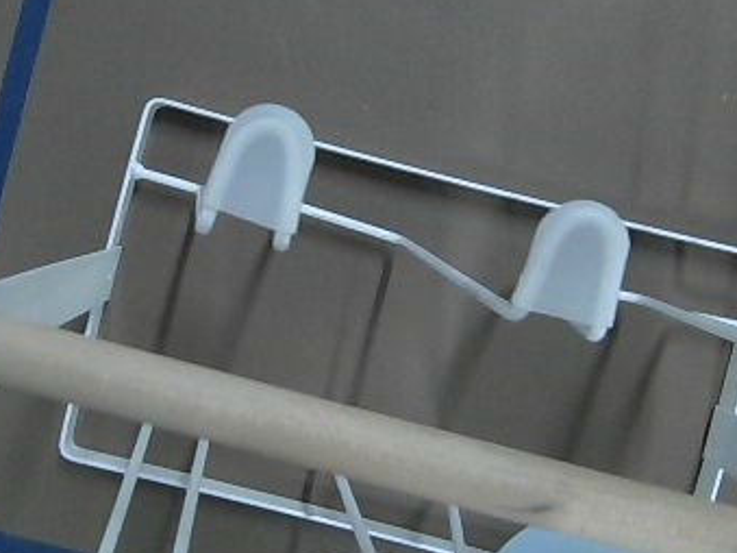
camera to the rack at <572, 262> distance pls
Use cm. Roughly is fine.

approximately 21 cm

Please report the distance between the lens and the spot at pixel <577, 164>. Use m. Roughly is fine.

approximately 0.37 m

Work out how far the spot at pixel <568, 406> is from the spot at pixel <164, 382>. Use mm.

approximately 214 mm

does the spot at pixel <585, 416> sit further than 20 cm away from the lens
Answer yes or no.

yes

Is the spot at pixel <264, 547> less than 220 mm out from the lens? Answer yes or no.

no

